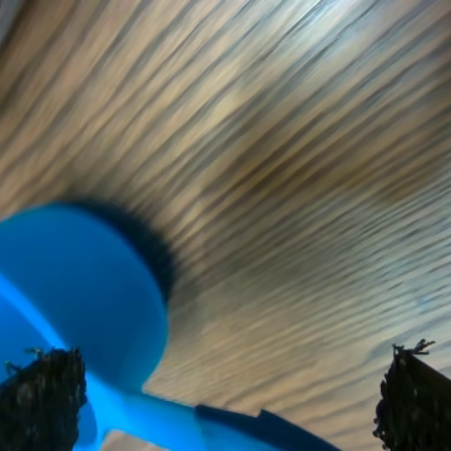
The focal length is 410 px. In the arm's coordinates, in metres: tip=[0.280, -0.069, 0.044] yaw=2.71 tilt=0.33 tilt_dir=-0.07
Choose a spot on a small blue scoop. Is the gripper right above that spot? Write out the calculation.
Small blue scoop: pixel (41, 301)
Spot straight below the gripper: (288, 247)
Offset right in the picture ≈ -0.065 m
Offset up in the picture ≈ -0.003 m
Picture right, in the arm's axes = (cos(yaw), sin(yaw)) = (cos(2.71), sin(2.71)) = (-0.908, 0.418)
Picture up, in the arm's axes = (-sin(yaw), cos(yaw)) = (-0.418, -0.908)
Move = offset right × picture right + offset up × picture up = -0.065 × (-0.908, 0.418) + (-0.003) × (-0.418, -0.908) = (0.060, -0.024) m
Target = tip + move = (0.280, -0.069) + (0.060, -0.024) = (0.340, -0.093) m
Distance to move = √(0.060² + (-0.024)²) = 0.065 m
Lined up (within 0.02 m)? 0.065 ≥ 0.02, so no
